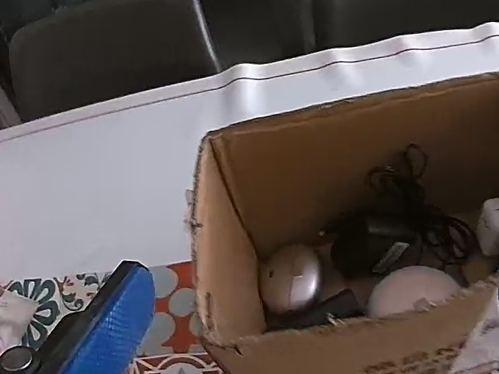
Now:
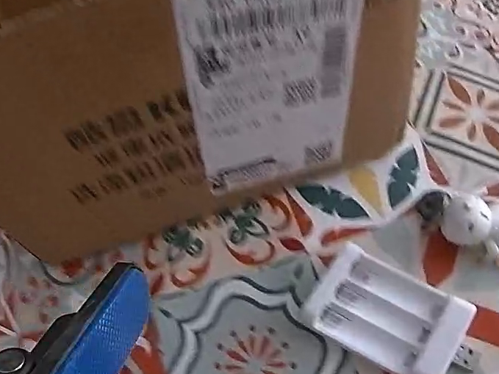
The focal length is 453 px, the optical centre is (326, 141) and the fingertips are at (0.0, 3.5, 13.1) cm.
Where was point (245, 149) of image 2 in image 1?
[482, 359]
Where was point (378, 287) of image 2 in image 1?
out of view
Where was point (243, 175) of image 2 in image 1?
[471, 370]
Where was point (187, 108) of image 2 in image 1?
[461, 347]
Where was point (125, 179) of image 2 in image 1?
out of view
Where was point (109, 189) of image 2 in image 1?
out of view
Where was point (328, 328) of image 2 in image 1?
out of view
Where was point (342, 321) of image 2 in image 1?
out of view
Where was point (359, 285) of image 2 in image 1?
out of view
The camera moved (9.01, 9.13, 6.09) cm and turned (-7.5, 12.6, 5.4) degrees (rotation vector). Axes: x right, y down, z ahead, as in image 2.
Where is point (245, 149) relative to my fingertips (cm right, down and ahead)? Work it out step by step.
Same point in image 1: (482, 359)
Lens distortion: too large to triangulate
Estimated depth ≈ 22.1 cm
Right of the camera = (x - centre x) · depth / focal length = (245 - 326) · 22.1 / 453 = -4.0 cm
Down from the camera = (y - centre y) · depth / focal length = (149 - 141) · 22.1 / 453 = 0.4 cm
From the fingertips = (right, down, depth) - fingertips = (-4.0, 0.4, 22.1) - (0.0, 3.5, 13.1) = (-4.0, -3.1, 9.0) cm
Would the fingertips close on that exact spot? no
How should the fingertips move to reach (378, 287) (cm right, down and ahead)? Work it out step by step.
Same point in image 1: out of view, so can't triangulate
Estimated depth ≈ 21.9 cm
Right of the camera ≈ 2.6 cm
Down from the camera ≈ 7.4 cm
From the fingertips = (right, down, depth) - fingertips = (2.6, 7.4, 21.9) - (0.0, 3.5, 13.1) = (2.6, 3.9, 8.8) cm
Would the fingertips close on that exact spot? no
